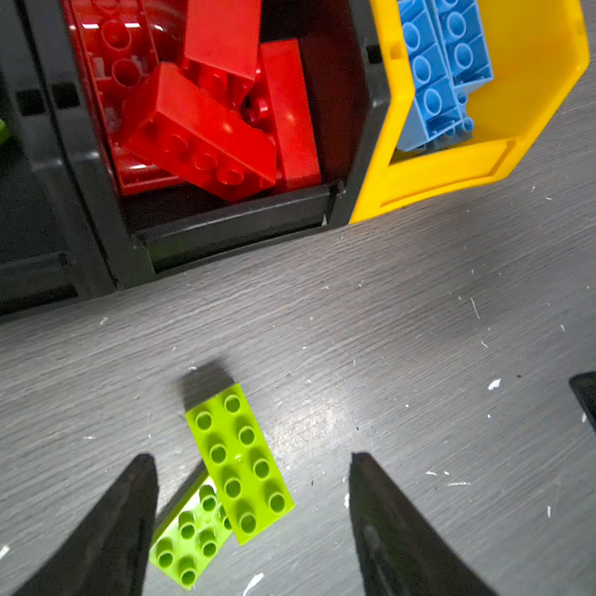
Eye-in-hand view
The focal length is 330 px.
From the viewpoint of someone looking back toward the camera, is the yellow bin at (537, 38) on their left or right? left
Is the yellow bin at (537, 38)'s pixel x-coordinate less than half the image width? no
